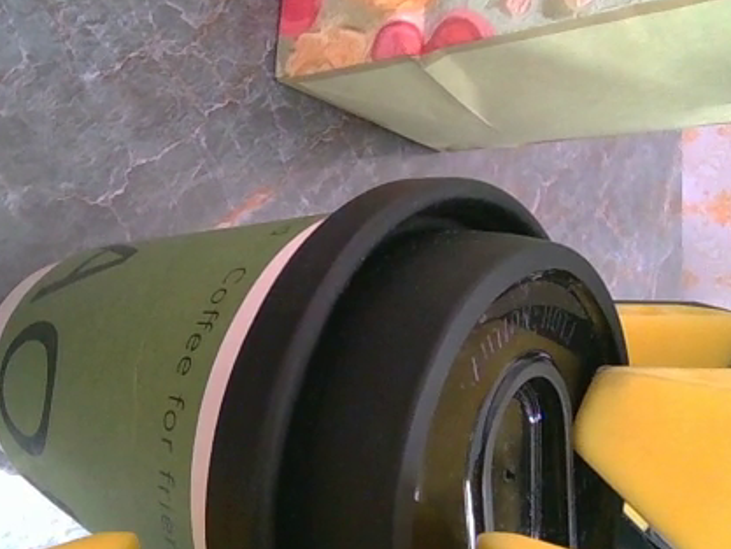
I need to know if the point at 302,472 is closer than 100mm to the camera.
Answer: yes
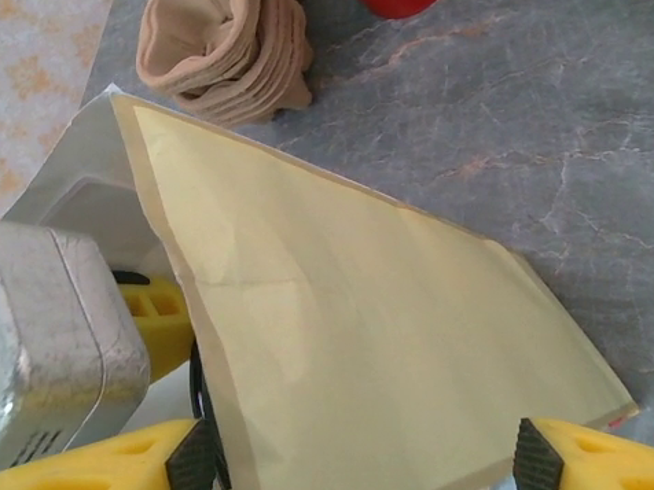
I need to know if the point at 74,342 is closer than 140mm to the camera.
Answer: yes
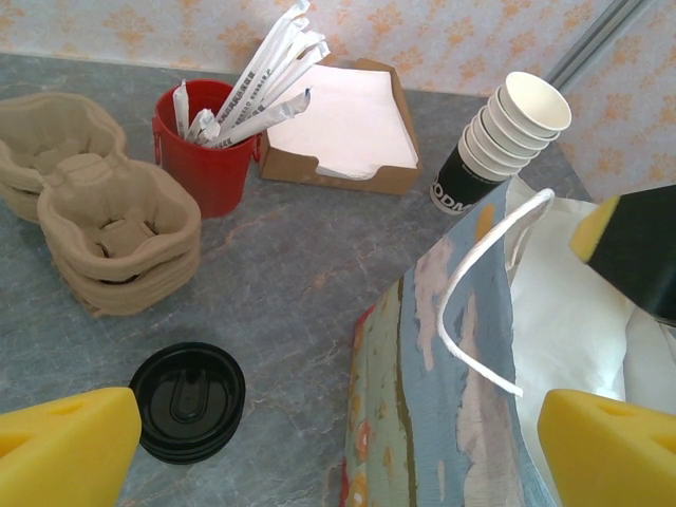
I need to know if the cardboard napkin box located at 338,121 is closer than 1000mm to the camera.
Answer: yes
